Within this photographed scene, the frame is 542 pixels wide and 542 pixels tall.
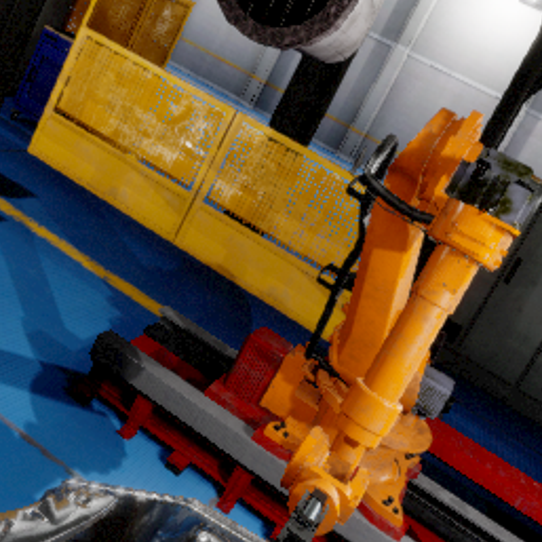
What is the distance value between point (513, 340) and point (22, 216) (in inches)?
198

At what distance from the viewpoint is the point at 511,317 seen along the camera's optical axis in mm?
7184

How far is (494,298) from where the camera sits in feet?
23.6

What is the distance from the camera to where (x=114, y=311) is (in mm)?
4979

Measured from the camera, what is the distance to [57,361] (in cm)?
408

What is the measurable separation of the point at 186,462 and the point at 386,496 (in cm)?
105

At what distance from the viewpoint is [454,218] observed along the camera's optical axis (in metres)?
2.26

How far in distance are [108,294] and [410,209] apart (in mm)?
3230

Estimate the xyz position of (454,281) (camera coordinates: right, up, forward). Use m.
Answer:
(0.62, -0.02, 2.28)

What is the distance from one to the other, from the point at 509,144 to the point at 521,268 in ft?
49.6

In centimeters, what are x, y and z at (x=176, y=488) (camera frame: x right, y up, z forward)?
(-48, -108, 361)

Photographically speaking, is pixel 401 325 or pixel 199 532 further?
pixel 401 325

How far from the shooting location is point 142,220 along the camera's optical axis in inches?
274

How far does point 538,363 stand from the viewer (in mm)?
7172

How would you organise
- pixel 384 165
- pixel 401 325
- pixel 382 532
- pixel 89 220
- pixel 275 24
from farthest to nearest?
1. pixel 89 220
2. pixel 382 532
3. pixel 384 165
4. pixel 275 24
5. pixel 401 325

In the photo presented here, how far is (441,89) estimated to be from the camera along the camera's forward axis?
21177mm

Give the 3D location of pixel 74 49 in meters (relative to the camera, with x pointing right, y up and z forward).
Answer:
(-2.07, 2.37, 6.90)

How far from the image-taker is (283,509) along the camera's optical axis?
3681 millimetres

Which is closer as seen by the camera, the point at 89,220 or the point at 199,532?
the point at 199,532

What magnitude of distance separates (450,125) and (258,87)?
21.2 m

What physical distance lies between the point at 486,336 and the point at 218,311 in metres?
3.10

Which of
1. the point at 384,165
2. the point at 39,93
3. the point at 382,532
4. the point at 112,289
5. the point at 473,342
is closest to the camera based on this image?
the point at 384,165

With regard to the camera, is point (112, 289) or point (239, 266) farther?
point (239, 266)
